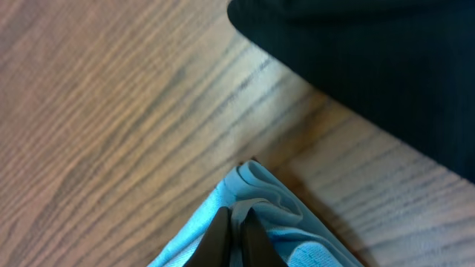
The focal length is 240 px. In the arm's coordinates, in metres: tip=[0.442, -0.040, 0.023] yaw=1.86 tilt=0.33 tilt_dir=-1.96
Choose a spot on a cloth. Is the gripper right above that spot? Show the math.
Cloth: pixel (307, 245)
Where the gripper would land: (247, 194)
Offset right in the image: about 0.029 m
Offset up in the image: about -0.017 m
Image right, in the arm's axes = (cos(yaw), sin(yaw)) = (cos(1.86), sin(1.86)) = (-0.285, 0.958)
Image up, in the arm's axes = (-sin(yaw), cos(yaw)) = (-0.958, -0.285)
Move = offset right * image right + offset up * image up = 0.029 * (-0.285, 0.958) + (-0.017) * (-0.958, -0.285) = (0.008, 0.033) m
Target = tip + move = (0.442, -0.040) + (0.008, 0.033) = (0.450, -0.007) m
Distance to move = sqrt(0.008^2 + 0.033^2) = 0.034 m
Lined up (within 0.02 m)? 0.034 >= 0.02, so no
